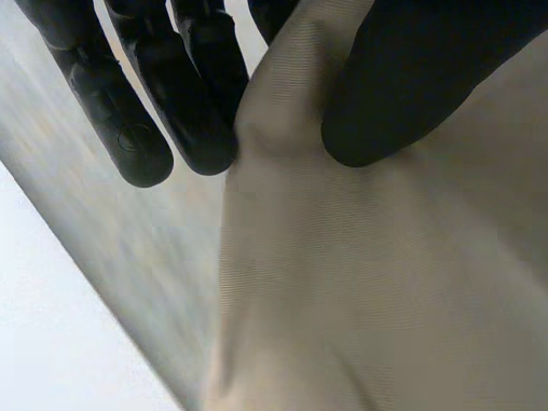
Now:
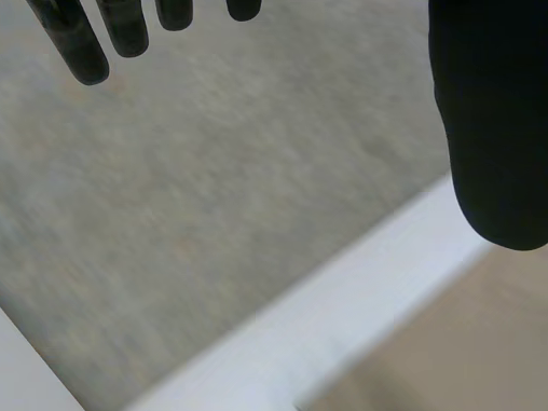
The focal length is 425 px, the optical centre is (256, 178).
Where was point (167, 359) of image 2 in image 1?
out of view
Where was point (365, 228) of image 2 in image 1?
out of view
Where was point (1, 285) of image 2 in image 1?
[173, 374]
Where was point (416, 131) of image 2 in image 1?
out of view
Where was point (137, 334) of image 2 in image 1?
out of view
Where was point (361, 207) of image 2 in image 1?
out of view
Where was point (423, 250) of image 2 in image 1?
out of view
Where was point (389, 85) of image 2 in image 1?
out of view
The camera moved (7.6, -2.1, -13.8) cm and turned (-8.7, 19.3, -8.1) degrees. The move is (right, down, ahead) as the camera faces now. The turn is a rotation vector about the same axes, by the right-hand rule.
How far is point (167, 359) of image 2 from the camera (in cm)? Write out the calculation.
Same point in image 1: out of view, so can't triangulate
Estimated depth ~ 65.1 cm
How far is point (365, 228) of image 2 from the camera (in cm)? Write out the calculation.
Same point in image 1: out of view, so can't triangulate
Estimated depth ~ 67.6 cm
